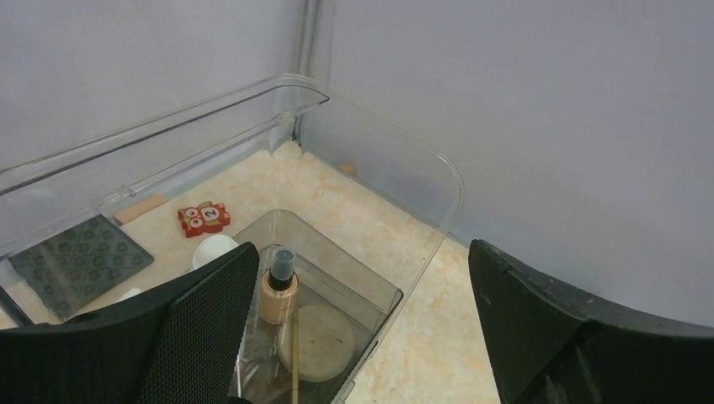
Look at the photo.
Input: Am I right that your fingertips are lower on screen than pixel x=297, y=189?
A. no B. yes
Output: B.
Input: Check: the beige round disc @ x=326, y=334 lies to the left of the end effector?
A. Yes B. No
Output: A.
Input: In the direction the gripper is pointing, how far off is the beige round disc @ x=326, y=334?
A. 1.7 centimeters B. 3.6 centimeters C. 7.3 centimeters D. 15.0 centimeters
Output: C.
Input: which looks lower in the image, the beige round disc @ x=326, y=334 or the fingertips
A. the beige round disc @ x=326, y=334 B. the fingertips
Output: A.
